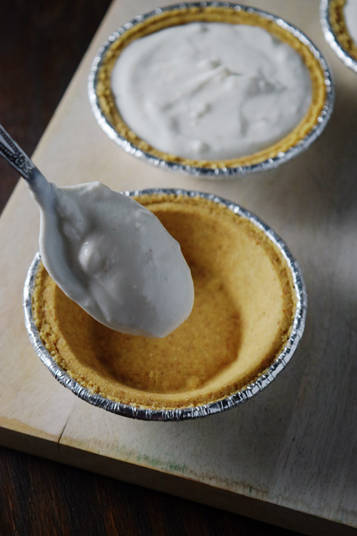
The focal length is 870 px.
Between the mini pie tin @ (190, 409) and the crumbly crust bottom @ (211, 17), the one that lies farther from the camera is the crumbly crust bottom.
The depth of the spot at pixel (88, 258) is 27.7 cm.
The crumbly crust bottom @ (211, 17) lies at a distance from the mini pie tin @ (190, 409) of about 19.6 cm.
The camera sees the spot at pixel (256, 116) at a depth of 35.8 cm.
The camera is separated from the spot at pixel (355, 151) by 37.0 cm.
